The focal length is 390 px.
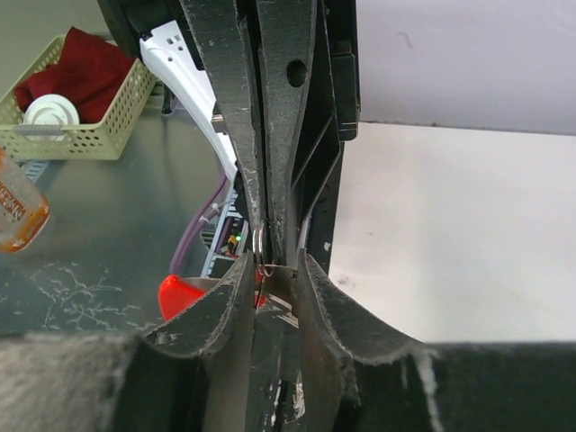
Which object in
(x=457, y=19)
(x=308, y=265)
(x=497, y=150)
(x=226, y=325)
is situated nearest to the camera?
(x=226, y=325)

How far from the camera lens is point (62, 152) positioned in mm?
639

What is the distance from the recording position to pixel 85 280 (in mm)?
514

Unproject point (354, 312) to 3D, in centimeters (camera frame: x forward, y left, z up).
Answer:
(9.0, -1.5, -2.2)

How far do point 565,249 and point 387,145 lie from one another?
28.8cm

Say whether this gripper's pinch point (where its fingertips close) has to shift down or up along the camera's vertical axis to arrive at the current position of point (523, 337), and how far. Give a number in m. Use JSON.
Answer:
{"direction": "down", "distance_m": 0.122}

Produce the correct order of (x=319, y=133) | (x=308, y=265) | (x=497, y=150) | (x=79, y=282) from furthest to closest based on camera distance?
1. (x=497, y=150)
2. (x=79, y=282)
3. (x=319, y=133)
4. (x=308, y=265)

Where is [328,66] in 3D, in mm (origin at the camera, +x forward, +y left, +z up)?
(161, -17, 62)

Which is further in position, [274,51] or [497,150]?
[497,150]

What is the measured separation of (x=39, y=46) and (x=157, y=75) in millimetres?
622

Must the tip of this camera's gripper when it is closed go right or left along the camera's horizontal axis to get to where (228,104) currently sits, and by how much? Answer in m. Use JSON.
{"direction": "left", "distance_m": 0.019}

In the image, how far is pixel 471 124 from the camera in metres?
0.716

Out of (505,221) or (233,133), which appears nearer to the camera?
(233,133)

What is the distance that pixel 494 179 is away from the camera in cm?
58.5

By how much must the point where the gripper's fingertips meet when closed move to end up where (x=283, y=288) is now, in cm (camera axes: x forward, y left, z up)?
(0.9, -0.3, -1.3)

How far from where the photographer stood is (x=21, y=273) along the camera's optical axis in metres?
0.527

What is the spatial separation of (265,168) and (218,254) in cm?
39.1

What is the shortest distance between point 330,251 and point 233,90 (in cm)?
40.1

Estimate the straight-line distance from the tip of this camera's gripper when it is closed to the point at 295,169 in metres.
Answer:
0.040

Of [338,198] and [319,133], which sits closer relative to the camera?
[319,133]

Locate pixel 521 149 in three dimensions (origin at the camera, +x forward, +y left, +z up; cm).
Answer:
(61.8, -36.9, 10.5)

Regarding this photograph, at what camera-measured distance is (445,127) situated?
729 millimetres

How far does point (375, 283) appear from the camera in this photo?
496mm

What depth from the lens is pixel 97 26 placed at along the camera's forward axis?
0.820m

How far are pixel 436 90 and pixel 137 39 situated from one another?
48.9cm

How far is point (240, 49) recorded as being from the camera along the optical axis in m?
0.142

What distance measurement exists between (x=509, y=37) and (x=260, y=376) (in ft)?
1.953
